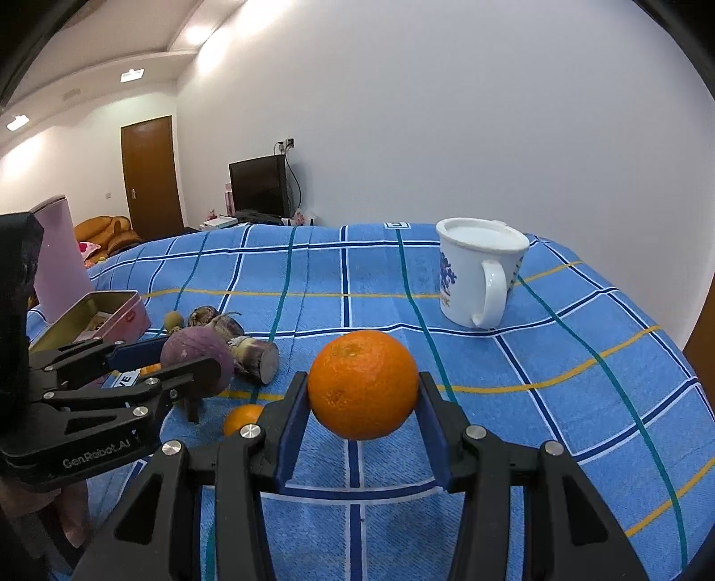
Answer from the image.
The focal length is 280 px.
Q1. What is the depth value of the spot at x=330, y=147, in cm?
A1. 141.5

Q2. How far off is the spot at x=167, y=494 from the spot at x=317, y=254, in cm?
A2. 34.1

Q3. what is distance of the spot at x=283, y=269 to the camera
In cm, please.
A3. 35.9

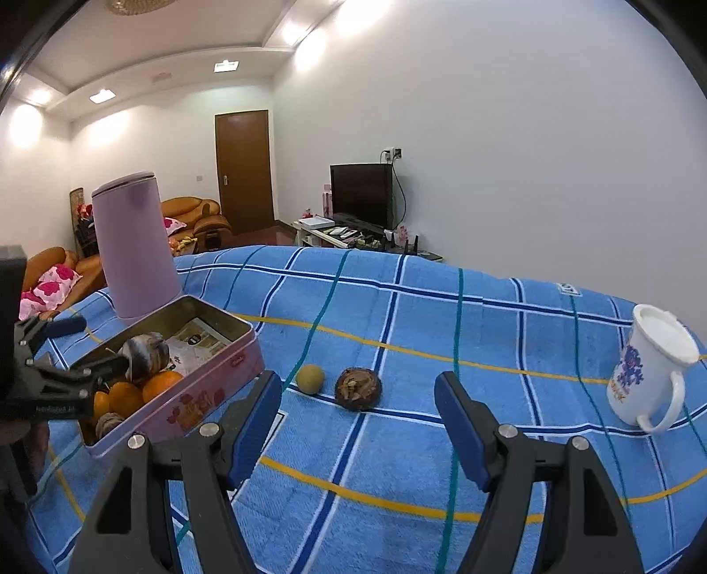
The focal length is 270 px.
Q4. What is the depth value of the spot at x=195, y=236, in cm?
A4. 284.6

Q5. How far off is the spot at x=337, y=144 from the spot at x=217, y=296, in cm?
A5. 230.2

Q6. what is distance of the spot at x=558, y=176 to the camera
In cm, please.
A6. 81.4

